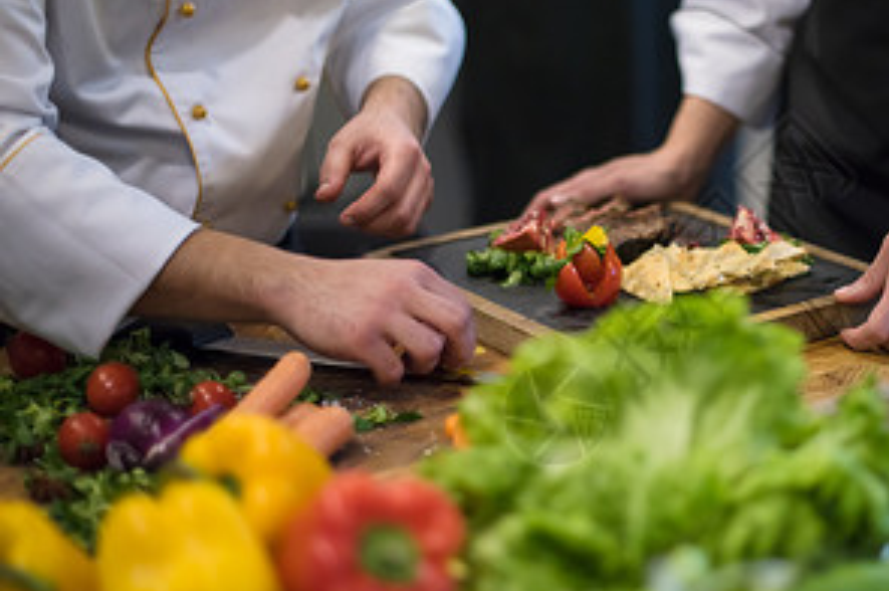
> For this image, determine the depth of the green leafy vegetable near (658, 462).
A) 124 cm
B) 271 cm
C) 1298 cm
D) 592 cm
A
> I want to know how far the red bell pepper near (372, 562) is from the camera.
A) 115 cm
B) 69 cm
A
> what is distance of the point at (146, 444) to the camera
A) 291 cm
B) 561 cm
C) 151 cm
C
> Report the depth value at the point at (706, 435).
A) 127 cm
B) 191 cm
C) 56 cm
D) 85 cm
A
